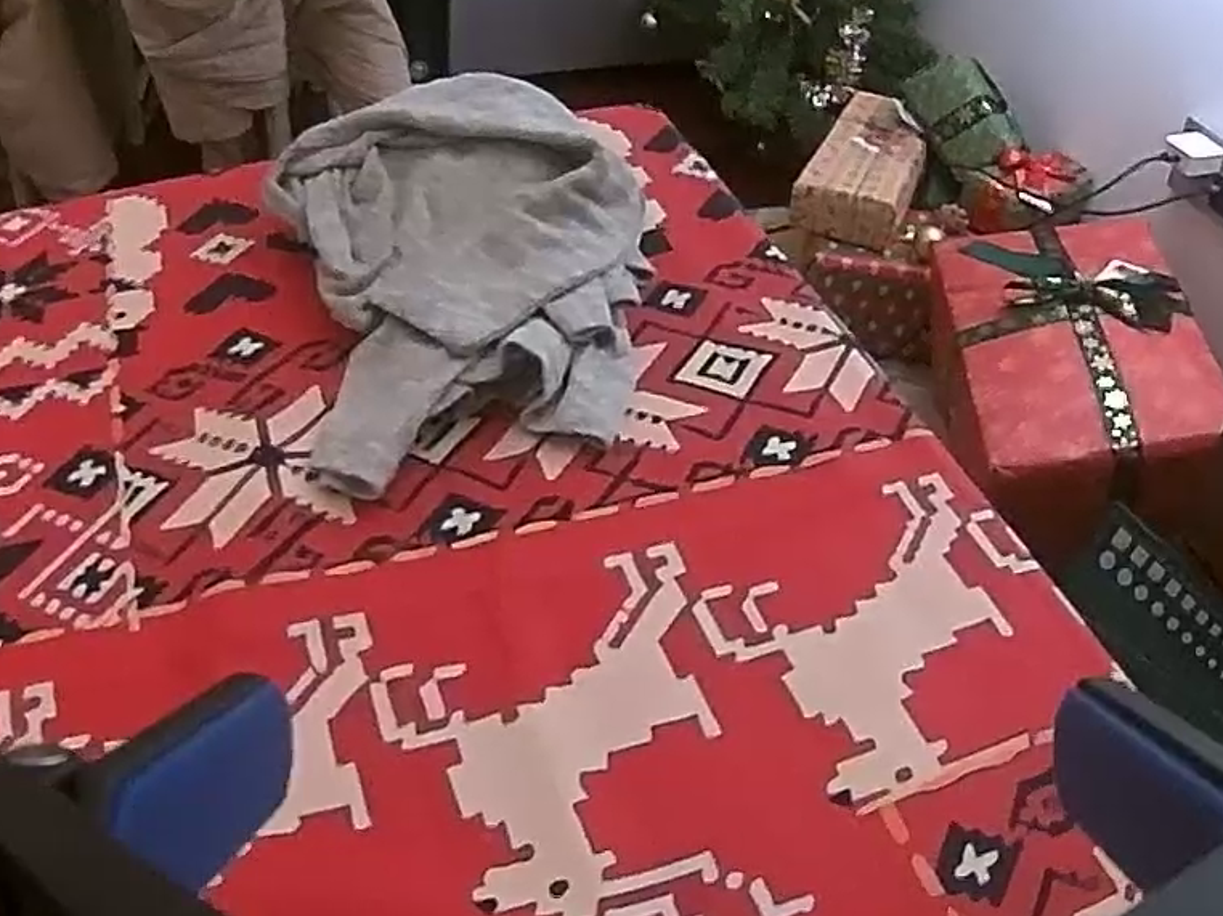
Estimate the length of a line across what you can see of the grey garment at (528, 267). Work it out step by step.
Actual size ~ 13.9 cm
Opposite edges: (326, 302), (639, 248)
Apparent size = sqrt((639 - 326)**2 + (302 - 248)**2) = 318 px
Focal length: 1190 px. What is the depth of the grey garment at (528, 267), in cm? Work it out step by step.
Distance from the camera = focal length * actual size / apparent size = 1190 * 13.9 / 318 = 52.0 cm
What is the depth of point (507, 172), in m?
0.529
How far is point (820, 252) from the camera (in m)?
1.272
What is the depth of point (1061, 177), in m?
1.298
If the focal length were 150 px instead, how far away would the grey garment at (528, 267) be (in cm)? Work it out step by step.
Distance from the camera = focal length * actual size / apparent size = 150 * 13.9 / 318 = 6.6 cm
